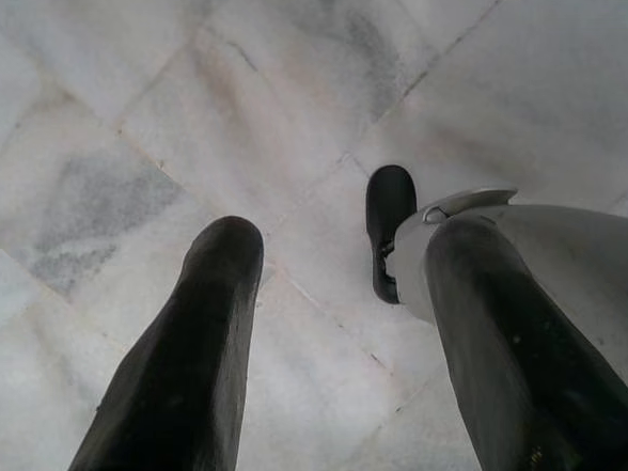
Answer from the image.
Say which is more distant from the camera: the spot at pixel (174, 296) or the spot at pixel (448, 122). spot at pixel (448, 122)
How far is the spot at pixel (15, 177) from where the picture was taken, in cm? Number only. 60
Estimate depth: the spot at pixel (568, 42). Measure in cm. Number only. 56
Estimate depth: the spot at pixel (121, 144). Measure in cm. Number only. 59
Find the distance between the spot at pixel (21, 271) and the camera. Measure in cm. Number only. 63
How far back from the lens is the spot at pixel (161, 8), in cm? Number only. 57
